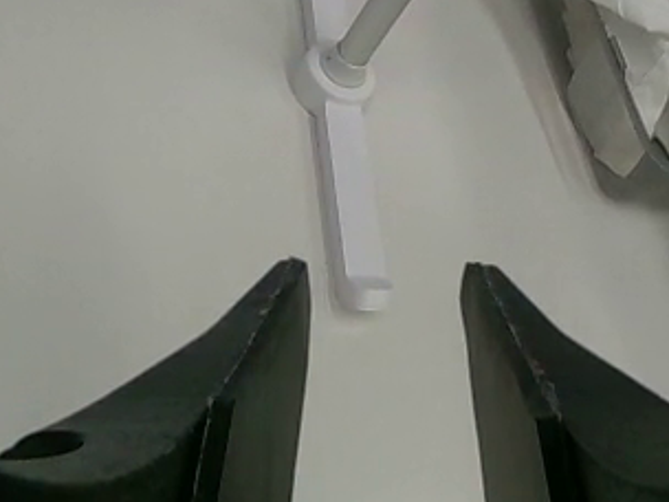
distance camera to the surface at (x=130, y=172): 53 centimeters.
nearer item, the surface at (x=579, y=67) vs the surface at (x=364, y=29): The surface at (x=364, y=29).
farther from lens, the surface at (x=507, y=75) or the surface at (x=20, y=155): The surface at (x=507, y=75).
Distance (the surface at (x=260, y=194), the surface at (x=507, y=75)): 29 centimeters.
depth to the surface at (x=342, y=375): 53 centimeters.
range to the surface at (x=260, y=194): 56 centimeters.
Euclidean distance the surface at (x=130, y=172) to the surface at (x=342, y=375): 18 centimeters.
